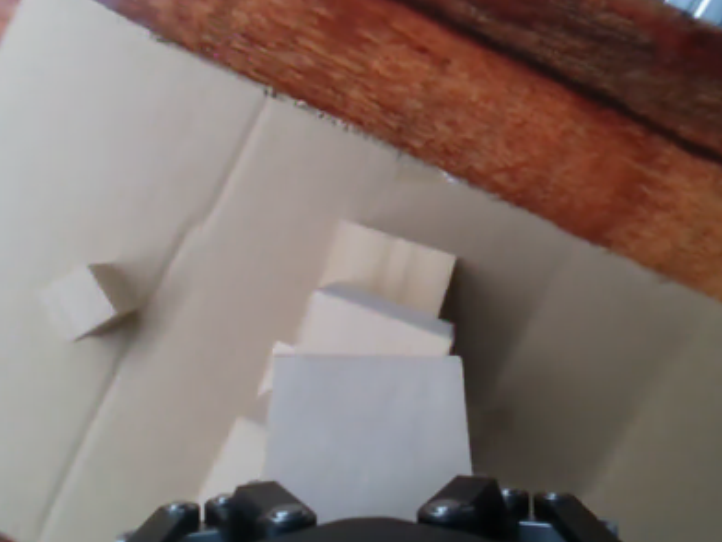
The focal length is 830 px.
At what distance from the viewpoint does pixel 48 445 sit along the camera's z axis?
470 mm

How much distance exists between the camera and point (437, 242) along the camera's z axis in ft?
1.466

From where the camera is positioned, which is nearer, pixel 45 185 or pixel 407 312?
pixel 407 312

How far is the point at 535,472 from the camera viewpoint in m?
0.442

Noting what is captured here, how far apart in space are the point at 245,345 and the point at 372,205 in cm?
10.4

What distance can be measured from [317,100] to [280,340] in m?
0.134

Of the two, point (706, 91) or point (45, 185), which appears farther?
point (45, 185)

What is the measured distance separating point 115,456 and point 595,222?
0.961ft

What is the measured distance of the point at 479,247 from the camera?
1.462 ft

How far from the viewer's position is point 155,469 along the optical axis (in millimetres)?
464

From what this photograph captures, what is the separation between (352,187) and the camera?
17.81 inches

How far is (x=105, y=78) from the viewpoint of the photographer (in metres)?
0.466

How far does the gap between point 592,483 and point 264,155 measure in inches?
9.78

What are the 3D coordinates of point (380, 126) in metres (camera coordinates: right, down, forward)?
(0.011, -0.080, 0.457)

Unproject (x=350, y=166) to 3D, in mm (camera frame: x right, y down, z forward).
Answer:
(-6, -57, 453)

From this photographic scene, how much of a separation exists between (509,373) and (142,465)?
207 millimetres

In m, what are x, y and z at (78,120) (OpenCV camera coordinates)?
(-0.157, -0.084, 0.467)

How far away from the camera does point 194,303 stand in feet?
1.510

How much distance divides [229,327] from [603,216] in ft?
0.695

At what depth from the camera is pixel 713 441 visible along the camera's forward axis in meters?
0.434

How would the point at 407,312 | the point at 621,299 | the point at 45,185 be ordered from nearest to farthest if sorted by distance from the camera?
the point at 407,312 → the point at 621,299 → the point at 45,185

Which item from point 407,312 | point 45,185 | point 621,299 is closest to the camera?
point 407,312
